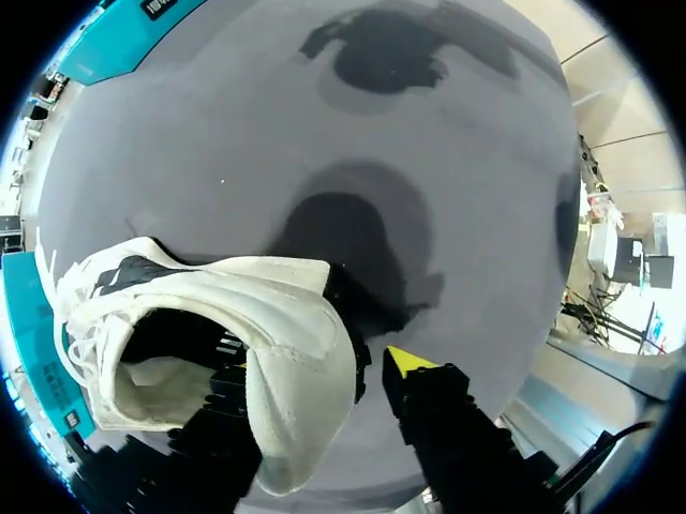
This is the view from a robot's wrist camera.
Depth of the surface at (291,182) from the viewer?
Answer:
approximately 14.8 centimeters
Estimate how far from the lens the surface at (511,365) is.
Answer:
approximately 17.0 centimeters
The surface at (477,192) to the surface at (169,302), how far?
Answer:
approximately 20.9 centimeters
